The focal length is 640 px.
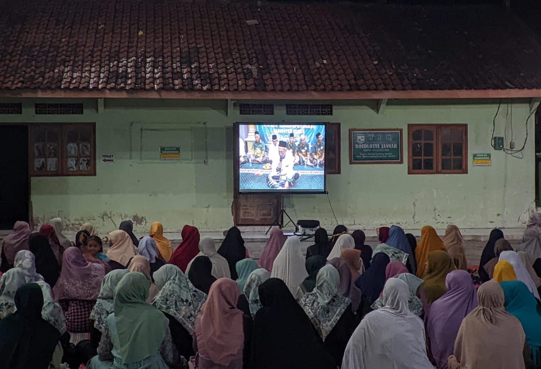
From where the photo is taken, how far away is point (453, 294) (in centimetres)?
436

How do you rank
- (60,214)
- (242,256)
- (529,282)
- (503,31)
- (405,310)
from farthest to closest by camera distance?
(503,31) > (60,214) > (242,256) > (529,282) > (405,310)

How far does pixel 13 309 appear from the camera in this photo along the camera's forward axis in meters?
4.13

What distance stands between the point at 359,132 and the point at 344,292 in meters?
7.28

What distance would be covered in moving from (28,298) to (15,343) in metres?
0.28

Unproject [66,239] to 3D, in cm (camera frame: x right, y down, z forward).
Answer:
(-244, 65, 766)

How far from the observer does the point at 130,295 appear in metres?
3.65

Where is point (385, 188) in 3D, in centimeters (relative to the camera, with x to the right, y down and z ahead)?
(210, 7, 1172)

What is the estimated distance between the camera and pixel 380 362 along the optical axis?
334 centimetres

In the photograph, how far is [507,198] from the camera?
470 inches

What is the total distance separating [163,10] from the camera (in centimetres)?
1298

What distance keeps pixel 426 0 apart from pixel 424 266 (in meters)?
9.76

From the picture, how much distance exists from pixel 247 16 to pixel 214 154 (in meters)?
3.31

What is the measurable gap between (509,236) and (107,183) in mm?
7122

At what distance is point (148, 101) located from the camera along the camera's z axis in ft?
37.1

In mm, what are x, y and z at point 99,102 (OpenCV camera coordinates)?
(-2940, -1414, 11086)

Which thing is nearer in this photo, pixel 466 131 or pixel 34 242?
pixel 34 242

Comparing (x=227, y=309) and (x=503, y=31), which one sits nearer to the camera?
(x=227, y=309)

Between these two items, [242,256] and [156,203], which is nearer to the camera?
[242,256]

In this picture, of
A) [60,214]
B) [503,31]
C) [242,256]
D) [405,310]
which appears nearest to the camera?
[405,310]

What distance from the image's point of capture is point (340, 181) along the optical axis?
1169 centimetres

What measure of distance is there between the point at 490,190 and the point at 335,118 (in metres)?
3.17

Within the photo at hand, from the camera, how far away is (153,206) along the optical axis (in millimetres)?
11352
